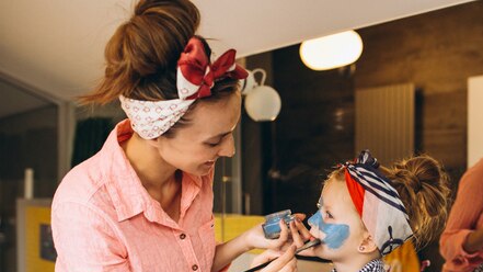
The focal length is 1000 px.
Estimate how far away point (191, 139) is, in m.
1.70
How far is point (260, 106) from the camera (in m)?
2.40
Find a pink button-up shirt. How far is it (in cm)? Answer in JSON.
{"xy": [130, 263], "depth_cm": 173.5}
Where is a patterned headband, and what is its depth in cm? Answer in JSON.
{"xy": [186, 88], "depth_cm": 163.8}
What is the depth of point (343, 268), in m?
1.87
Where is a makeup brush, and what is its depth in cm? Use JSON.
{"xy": [269, 261], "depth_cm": 193.4}
